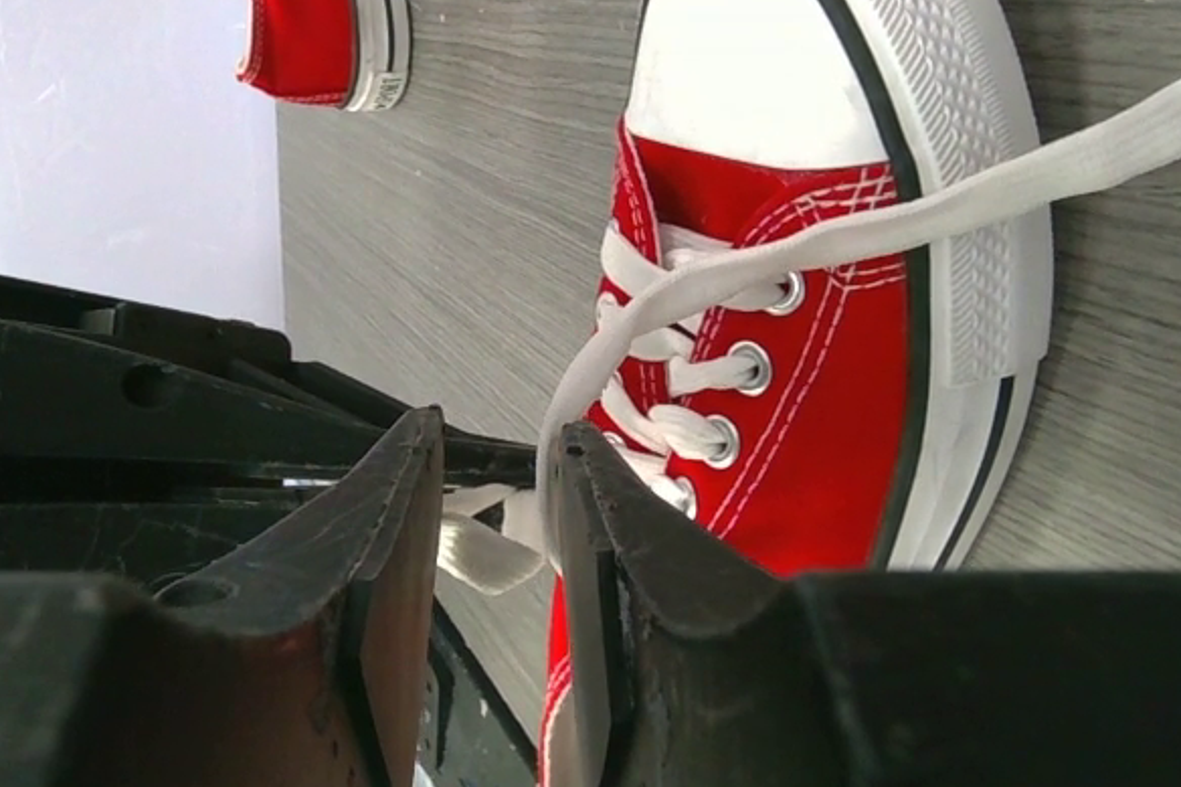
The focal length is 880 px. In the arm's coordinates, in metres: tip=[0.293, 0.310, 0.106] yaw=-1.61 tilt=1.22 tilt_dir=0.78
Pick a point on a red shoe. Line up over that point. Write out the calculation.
Red shoe: at (815, 411)
Spot straight below the gripper: (695, 402)
Offset right in the image ≈ 0.022 m
Offset up in the image ≈ 0.003 m
Image right, in the arm's axes = (cos(yaw), sin(yaw)) = (cos(-1.61), sin(-1.61)) = (-0.039, -0.999)
Image up, in the arm's axes = (-sin(yaw), cos(yaw)) = (0.999, -0.039)
Move = offset right × image right + offset up × image up = 0.022 × (-0.039, -0.999) + 0.003 × (0.999, -0.039) = (0.002, -0.022) m
Goal = tip + move = (0.293, 0.310) + (0.002, -0.022) = (0.295, 0.288) m
Distance to move = √(0.002² + (-0.022)²) = 0.022 m
Lined up to begin with (within 0.02 m)? 0.022 ≥ 0.02, so no
